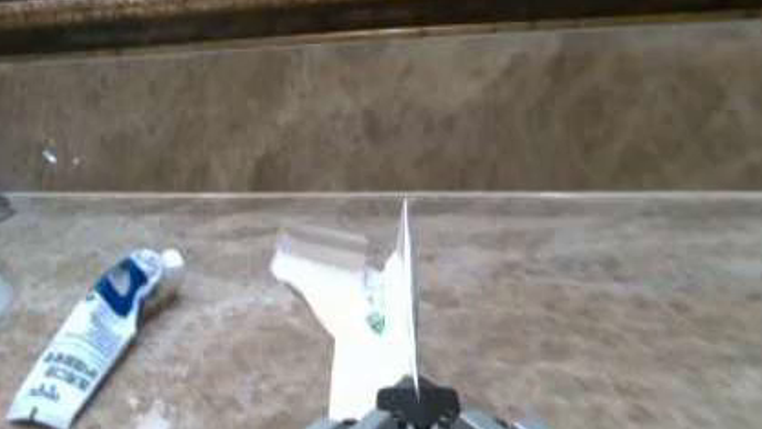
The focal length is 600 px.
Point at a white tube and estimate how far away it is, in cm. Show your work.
Pixel: (96, 340)
Edges: (69, 316), (122, 358)
Size in pixels = √((122 - 69)² + (358 - 316)²) = 68 px
Physical size ≈ 4.4 cm
Distance from the camera = focal length × physical size / size in pixels = 600 × 4.4 / 68 = 38.8 cm
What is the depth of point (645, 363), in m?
0.375
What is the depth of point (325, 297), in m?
0.463
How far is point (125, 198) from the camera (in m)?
0.696
